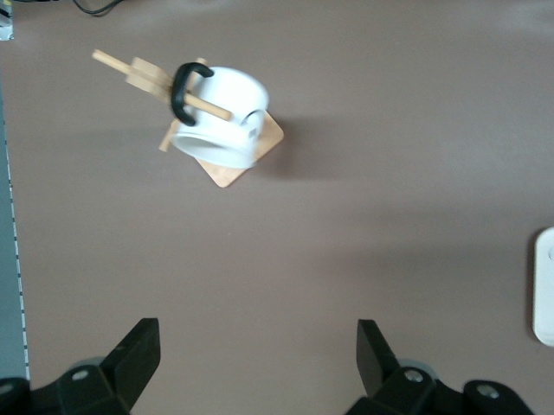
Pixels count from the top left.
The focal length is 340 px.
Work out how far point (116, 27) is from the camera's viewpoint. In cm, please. 64.7cm.
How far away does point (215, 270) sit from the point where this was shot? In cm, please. 66.9cm.
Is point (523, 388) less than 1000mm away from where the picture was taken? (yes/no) Yes.
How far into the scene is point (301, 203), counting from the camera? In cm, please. 64.4cm.
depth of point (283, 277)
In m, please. 0.659m.
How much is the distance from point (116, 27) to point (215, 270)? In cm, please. 51.3cm.
